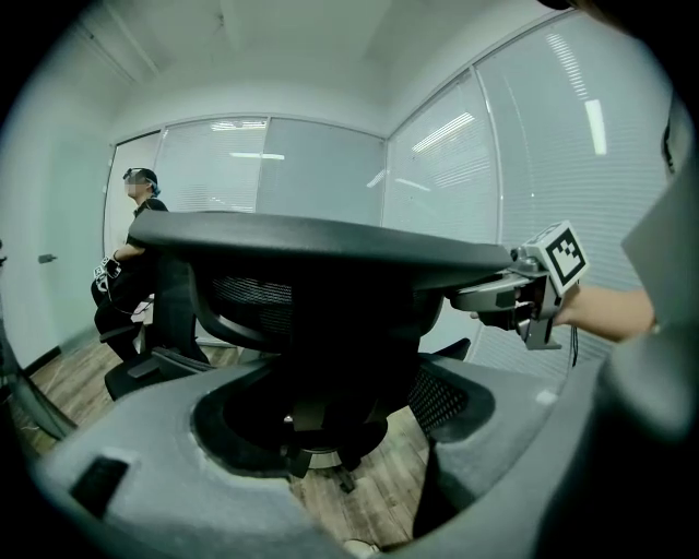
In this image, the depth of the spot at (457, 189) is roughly 824 mm.
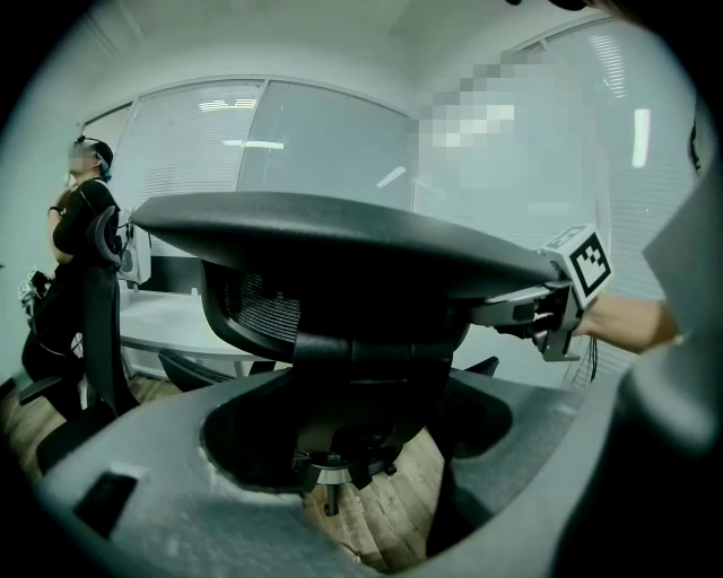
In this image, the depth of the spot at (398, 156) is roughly 1160 mm.
